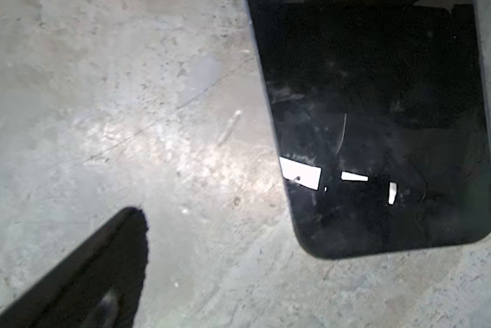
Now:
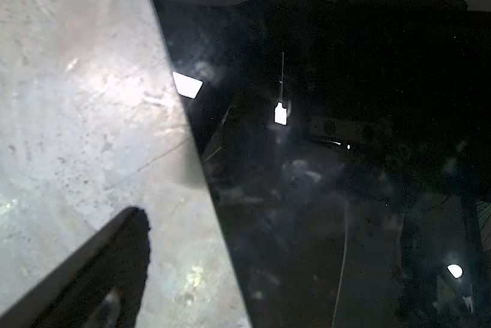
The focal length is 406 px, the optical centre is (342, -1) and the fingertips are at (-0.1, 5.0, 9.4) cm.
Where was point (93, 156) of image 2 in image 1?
[170, 81]
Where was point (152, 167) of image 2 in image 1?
[216, 87]
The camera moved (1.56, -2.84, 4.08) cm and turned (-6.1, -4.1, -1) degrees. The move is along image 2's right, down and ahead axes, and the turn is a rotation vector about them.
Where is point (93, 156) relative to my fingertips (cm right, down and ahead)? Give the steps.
Match in image 1: (170, 81)
Lens distortion: small
With the camera's turn undone = (170, 81) rotated by (6.1, 4.1, 1) degrees = (205, 33)
Shift in y = 33 − 156 = -123 px
Pixels from centre = 33 − (-1) = 34 px
Depth = (focal length × move down − pixels from centre × move ahead) / shift = (406 × (-2.84) − 34 × 4.08) / (-123) = (-1153.04 − 138.72) / (-123) = -1291.76 / (-123) = 10.5 cm
Right of the camera ≈ -6.5 cm
Down from the camera ≈ 3.8 cm
From the fingertips = (right, down, depth) − fingertips = (-6.5, 3.8, 10.5) − (-0.1, 5.0, 9.4) = (-6.4, -1.2, 1.1) cm
Would the fingertips close on that exact spot? no
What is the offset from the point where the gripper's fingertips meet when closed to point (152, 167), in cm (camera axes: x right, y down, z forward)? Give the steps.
Match in image 1: (216, 87)
Lens distortion: small
With the camera's turn undone = (216, 87) rotated by (6.1, 4.1, 1) degrees = (248, 39)
Shift in y = 39 − 167 = -128 px
Pixels from centre = 39 − (-1) = 40 px
Depth = (focal length × move down − pixels from centre × move ahead) / shift = (406 × (-2.84) − 40 × 4.08) / (-128) = (-1153.04 − 163.2) / (-128) = -1316.24 / (-128) = 10.3 cm
Right of the camera ≈ -4.8 cm
Down from the camera ≈ 4.0 cm
From the fingertips = (right, down, depth) − fingertips = (-4.8, 4.0, 10.3) − (-0.1, 5.0, 9.4) = (-4.7, -1.0, 0.9) cm
Would the fingertips close on that exact spot? maybe
